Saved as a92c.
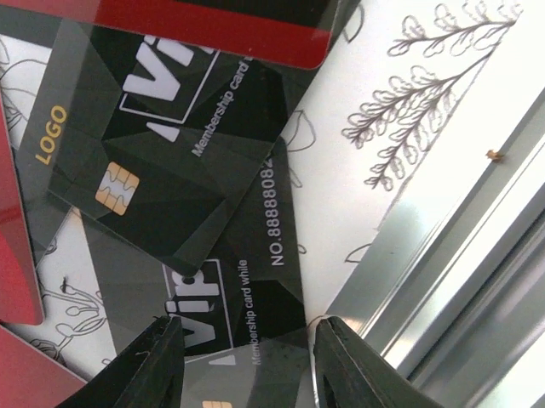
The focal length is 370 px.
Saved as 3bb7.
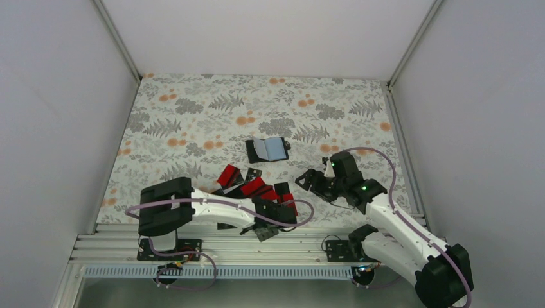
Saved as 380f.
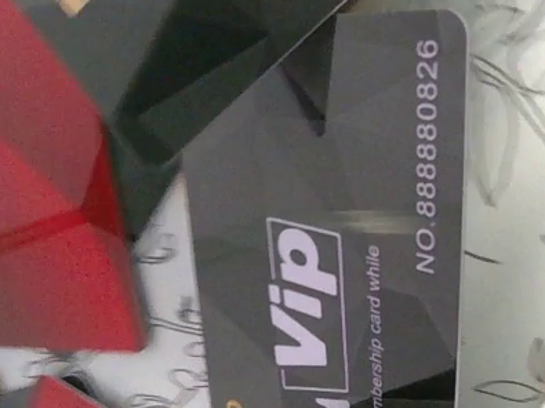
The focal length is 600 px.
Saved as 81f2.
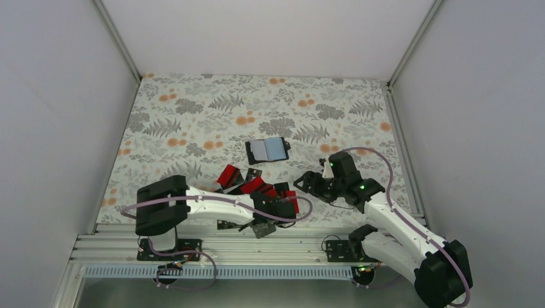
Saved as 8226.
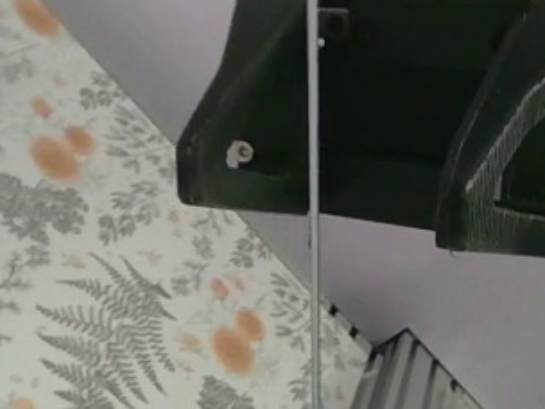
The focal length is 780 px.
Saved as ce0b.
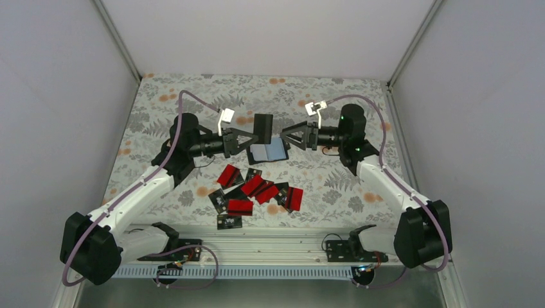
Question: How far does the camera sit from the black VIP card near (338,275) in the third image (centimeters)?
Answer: 8.6 cm

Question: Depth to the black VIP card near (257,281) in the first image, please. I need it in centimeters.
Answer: 8.8 cm

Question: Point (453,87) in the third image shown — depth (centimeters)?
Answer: 7.1 cm

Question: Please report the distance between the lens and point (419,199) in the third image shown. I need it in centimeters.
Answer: 7.6 cm

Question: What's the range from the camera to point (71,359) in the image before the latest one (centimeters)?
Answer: 48.0 cm

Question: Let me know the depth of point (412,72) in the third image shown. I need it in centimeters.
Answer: 7.3 cm

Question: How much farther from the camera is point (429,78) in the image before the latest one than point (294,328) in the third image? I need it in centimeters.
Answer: 11.8 cm

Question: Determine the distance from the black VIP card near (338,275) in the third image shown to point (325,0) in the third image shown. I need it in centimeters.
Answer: 3.7 cm

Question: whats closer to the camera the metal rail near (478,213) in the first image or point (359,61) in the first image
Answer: point (359,61) in the first image

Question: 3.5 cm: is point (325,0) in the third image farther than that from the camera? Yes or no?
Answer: yes

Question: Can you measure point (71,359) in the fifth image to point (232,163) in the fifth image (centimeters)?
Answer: 33.5 cm

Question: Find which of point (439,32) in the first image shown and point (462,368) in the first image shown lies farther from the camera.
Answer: point (462,368) in the first image shown

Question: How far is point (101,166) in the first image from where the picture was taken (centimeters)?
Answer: 8.5 cm

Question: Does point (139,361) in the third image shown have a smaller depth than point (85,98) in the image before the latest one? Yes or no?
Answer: yes

